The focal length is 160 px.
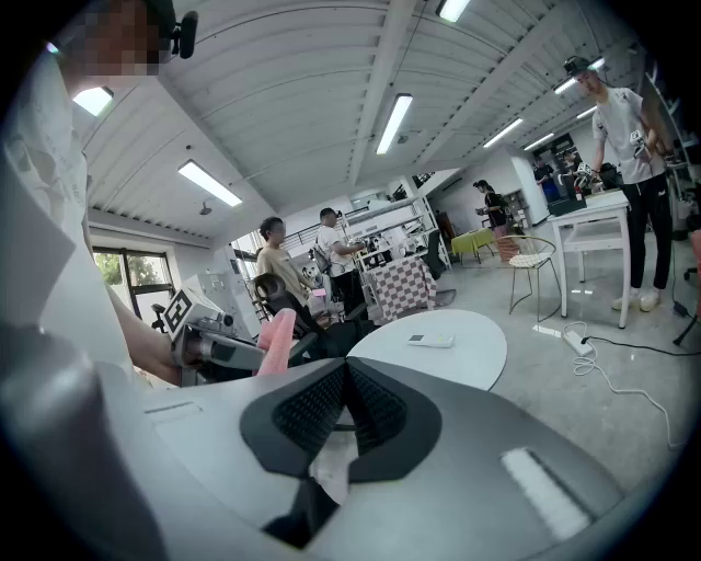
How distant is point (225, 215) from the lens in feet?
8.847

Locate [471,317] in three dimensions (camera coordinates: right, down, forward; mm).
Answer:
(410, 140, 474)

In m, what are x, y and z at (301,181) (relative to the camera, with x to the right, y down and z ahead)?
(-0.954, -1.883, 2.958)

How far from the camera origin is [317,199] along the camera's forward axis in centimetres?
367.4

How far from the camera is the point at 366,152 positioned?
2.784 m

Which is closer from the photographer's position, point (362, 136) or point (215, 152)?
point (215, 152)

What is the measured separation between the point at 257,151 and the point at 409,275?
2609 mm

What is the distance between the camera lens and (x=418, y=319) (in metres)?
0.620

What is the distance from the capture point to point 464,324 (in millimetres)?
455

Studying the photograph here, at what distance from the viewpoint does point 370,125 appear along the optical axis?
1.920 metres

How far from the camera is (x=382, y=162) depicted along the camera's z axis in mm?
3317

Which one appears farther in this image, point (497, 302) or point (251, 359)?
point (497, 302)

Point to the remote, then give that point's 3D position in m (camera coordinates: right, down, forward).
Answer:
(431, 341), at (0.241, 0.195, 0.442)

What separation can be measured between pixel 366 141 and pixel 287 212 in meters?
2.308

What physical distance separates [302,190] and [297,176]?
0.536 metres

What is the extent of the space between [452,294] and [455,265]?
5.803 ft

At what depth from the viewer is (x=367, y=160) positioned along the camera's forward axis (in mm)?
3057
